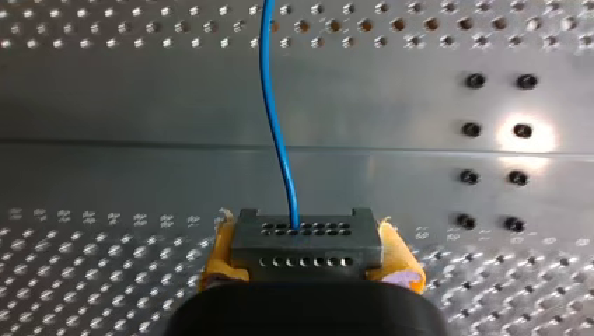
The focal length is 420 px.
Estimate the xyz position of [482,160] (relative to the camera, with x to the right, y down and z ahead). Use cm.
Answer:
(11.7, -1.2, 27.0)

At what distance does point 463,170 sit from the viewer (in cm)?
27.3

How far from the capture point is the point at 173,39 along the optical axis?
0.283 meters

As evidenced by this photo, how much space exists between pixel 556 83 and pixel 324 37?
14.5 centimetres

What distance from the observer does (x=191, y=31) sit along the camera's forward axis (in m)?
0.280

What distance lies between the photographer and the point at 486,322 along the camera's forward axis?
28.7 centimetres

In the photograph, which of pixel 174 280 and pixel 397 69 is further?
pixel 174 280

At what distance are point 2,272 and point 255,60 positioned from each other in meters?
0.259

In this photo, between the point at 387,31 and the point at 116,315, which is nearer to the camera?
the point at 387,31

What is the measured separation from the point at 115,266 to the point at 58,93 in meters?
0.132

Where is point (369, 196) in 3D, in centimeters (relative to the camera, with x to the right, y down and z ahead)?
(4.7, 1.1, 28.3)

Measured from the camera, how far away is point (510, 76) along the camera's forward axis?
10.24 inches

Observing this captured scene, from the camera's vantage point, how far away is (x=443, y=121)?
0.884 ft

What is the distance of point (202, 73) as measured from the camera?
0.284 metres

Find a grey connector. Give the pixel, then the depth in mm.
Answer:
(306, 237), 120 mm

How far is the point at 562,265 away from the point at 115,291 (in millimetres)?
314

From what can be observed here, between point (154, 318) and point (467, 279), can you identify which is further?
point (154, 318)

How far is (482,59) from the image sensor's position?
0.261 m

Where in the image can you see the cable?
[276,126]
